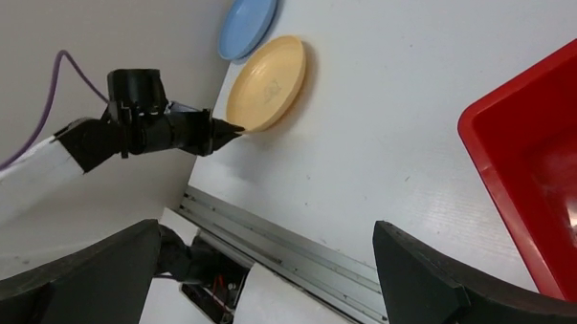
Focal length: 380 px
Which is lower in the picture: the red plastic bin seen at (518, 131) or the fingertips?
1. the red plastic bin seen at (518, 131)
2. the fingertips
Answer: 2
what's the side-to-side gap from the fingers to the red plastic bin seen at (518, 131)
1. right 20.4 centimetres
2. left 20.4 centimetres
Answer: 1
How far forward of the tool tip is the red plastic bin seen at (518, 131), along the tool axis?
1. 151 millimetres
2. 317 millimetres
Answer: 1
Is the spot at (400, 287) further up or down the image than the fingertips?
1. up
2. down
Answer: 2
